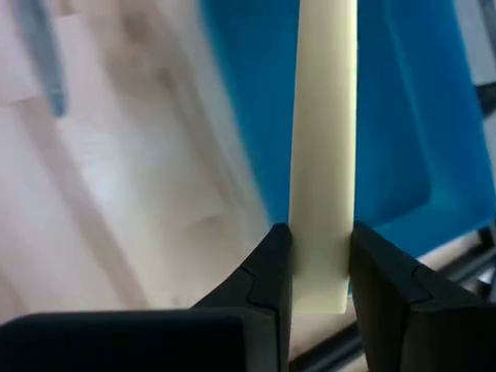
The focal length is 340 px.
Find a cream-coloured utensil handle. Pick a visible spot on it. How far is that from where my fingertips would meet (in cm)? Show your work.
Where the fingertips would meet: pixel (324, 241), depth ~ 10.9 cm
Cream-coloured utensil handle: pixel (326, 91), depth ~ 8.9 cm
Ahead = object depth - fingertip depth = 8.9 - 10.9 = -2.0 cm
Right of the fingertips ~ -0.1 cm
Down from the fingertips ~ -4.3 cm
Total distance = sqrt(ahead**2 + right**2 + down**2) = sqrt((-2.0)**2 + (-0.1)**2 + (-4.3)**2) = 4.7 cm
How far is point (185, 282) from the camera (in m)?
0.265
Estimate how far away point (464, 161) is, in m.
0.294
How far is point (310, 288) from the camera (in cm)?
10.2
